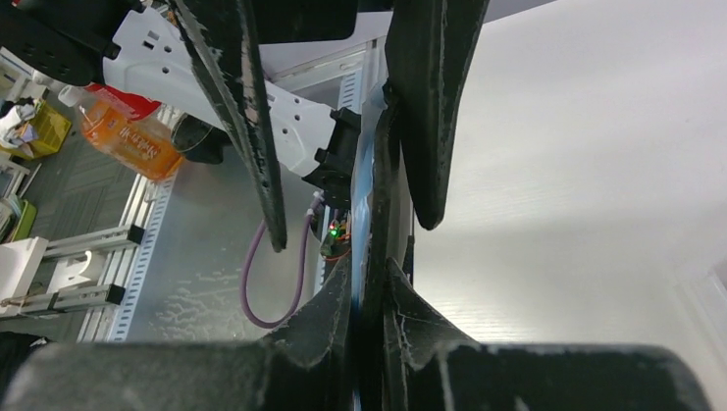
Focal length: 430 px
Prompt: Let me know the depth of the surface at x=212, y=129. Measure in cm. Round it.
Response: 69 centimeters.

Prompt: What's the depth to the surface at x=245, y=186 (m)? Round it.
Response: Maybe 0.68 meters.

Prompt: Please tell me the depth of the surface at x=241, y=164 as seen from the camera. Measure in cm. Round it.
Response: It's roughly 71 centimeters from the lens.

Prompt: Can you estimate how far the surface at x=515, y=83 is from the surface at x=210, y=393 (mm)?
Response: Best guess: 568 millimeters.

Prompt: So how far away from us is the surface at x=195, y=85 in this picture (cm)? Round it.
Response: Somewhere near 37 centimeters.

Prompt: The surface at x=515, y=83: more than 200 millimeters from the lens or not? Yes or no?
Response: Yes

